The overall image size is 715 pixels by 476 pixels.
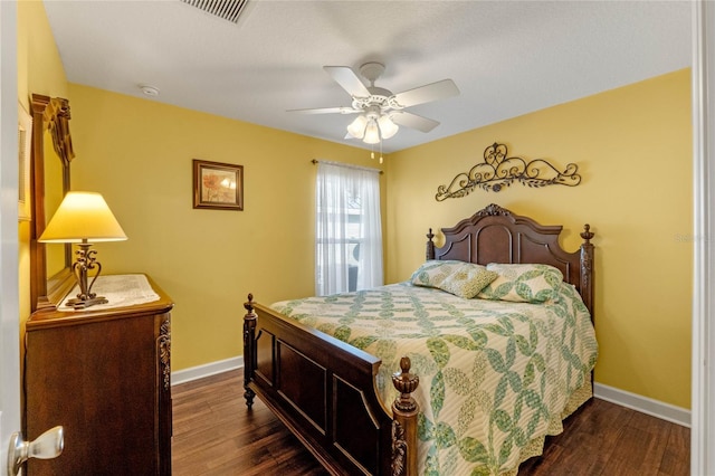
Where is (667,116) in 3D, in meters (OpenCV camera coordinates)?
(2.29, -0.90, 2.35)

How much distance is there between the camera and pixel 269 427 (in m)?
2.24

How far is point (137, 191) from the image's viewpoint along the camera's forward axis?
9.11 ft

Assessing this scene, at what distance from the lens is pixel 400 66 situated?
2.24 meters

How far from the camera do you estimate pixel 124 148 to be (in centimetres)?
272

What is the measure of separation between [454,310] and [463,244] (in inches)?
55.8

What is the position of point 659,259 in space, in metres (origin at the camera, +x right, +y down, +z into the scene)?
(2.26, 0.16, 2.38)

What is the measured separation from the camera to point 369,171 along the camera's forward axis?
4.34 m

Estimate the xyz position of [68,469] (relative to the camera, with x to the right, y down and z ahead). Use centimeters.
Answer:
(-116, 93, 128)

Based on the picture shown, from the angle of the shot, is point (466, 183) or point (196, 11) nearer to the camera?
point (196, 11)

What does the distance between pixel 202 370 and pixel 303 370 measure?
5.53ft

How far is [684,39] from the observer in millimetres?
1936

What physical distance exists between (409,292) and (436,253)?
103cm

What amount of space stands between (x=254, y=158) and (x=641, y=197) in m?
3.49

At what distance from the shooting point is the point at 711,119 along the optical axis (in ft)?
1.67

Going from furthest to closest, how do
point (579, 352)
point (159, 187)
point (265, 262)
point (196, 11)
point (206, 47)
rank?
point (265, 262), point (159, 187), point (579, 352), point (206, 47), point (196, 11)

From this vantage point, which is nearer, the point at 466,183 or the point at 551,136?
the point at 551,136

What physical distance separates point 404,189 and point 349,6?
2.88 metres

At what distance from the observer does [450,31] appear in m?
1.89

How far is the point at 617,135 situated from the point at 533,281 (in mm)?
1375

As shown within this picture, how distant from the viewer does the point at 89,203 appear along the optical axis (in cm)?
151

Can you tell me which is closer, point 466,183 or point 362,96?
point 362,96

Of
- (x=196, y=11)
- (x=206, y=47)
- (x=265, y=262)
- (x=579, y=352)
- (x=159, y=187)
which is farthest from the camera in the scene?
(x=265, y=262)
